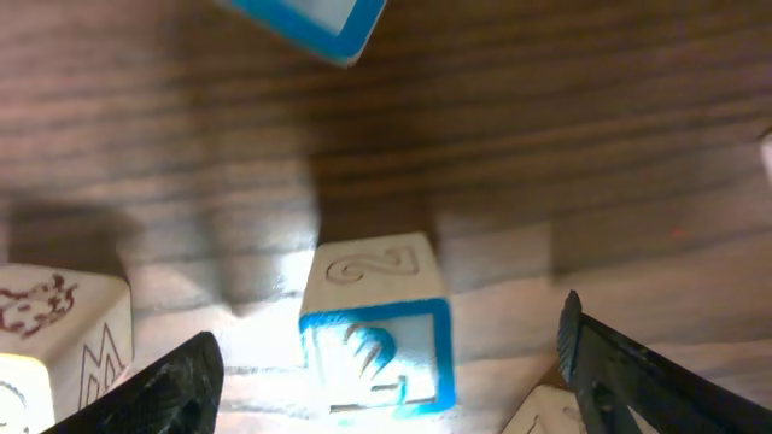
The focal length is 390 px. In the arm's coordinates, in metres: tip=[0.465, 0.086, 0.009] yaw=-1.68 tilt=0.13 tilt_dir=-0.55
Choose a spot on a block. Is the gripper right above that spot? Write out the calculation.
Block: at (376, 308)
Spot straight below the gripper: (381, 358)
Offset right in the picture ~ -0.001 m
Offset up in the picture ~ 0.022 m
Picture right, in the arm's axes = (cos(yaw), sin(yaw)) = (cos(-1.68), sin(-1.68)) = (-0.109, -0.994)
Picture up, in the arm's axes = (-sin(yaw), cos(yaw)) = (0.994, -0.109)
Move = offset right * picture right + offset up * picture up = -0.001 * (-0.109, -0.994) + 0.022 * (0.994, -0.109) = (0.022, -0.001) m
Target = tip + move = (0.465, 0.086) + (0.022, -0.001) = (0.487, 0.085) m
Distance to move = sqrt(0.022**2 + (-0.001)**2) = 0.022 m
Lined up (within 0.02 m)? 0.022 >= 0.02, so no
